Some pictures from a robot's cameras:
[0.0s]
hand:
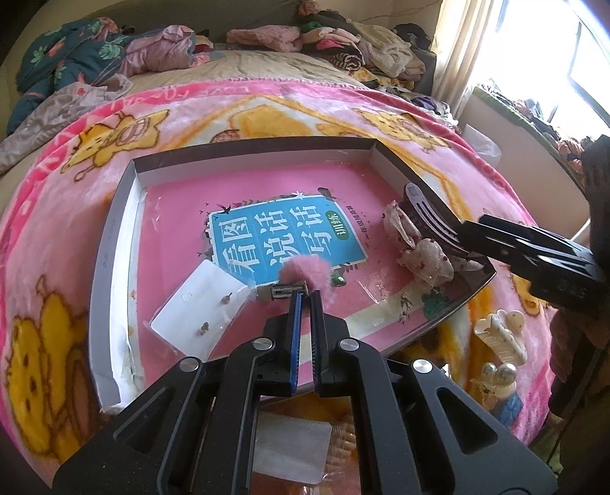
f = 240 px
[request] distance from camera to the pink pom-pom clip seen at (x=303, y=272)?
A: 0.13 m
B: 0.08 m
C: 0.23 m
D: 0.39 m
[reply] A
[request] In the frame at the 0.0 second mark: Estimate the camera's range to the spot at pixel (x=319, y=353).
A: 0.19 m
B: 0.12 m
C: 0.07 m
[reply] C
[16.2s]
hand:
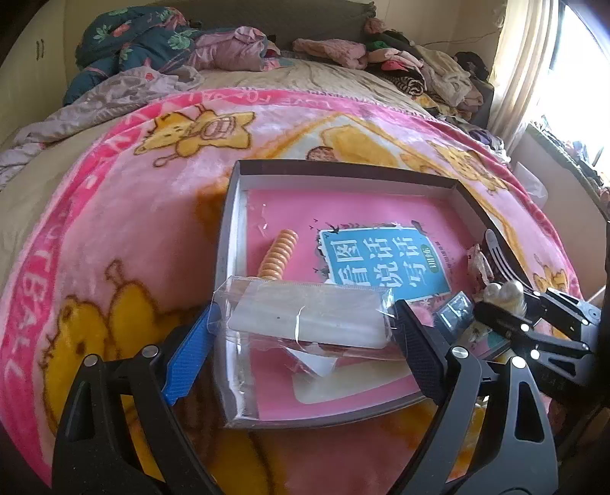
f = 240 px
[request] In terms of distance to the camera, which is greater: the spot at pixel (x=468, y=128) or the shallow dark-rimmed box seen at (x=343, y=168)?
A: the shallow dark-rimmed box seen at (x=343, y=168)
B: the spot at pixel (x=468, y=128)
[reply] B
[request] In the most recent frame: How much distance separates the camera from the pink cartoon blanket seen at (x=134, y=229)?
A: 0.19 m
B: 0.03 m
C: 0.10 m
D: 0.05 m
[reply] A
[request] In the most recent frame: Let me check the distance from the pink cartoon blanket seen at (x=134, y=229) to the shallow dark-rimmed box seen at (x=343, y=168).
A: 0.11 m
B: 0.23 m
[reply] B
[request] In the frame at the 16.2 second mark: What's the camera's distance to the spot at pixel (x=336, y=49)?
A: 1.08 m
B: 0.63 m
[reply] A
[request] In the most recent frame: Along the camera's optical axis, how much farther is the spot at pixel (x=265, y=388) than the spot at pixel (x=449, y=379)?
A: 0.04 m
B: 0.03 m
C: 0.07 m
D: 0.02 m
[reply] C
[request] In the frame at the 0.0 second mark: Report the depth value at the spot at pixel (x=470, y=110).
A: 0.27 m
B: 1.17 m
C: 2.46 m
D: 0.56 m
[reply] B
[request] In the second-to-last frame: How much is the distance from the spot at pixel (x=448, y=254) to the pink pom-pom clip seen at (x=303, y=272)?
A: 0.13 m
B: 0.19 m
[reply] A
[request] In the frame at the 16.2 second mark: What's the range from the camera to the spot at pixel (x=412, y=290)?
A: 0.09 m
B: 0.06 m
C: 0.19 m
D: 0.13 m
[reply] C
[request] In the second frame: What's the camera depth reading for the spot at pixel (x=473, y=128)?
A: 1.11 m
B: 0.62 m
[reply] A
